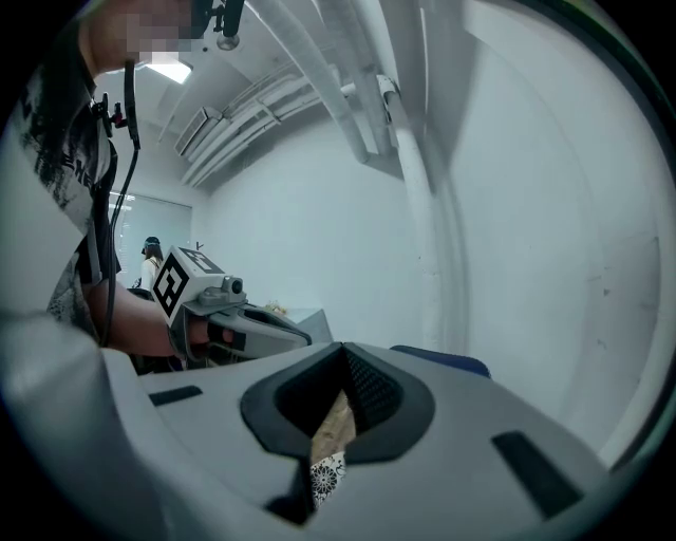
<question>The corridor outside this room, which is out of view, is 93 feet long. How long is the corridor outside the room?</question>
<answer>93 feet</answer>
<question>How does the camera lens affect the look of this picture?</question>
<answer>It gives a wide fisheye view with curved lines and dark corners.</answer>
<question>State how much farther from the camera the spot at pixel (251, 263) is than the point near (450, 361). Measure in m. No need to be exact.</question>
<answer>1.4 m</answer>
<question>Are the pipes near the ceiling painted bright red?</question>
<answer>No, they're whitish.</answer>
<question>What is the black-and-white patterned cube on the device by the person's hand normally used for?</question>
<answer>Visual position tracking</answer>
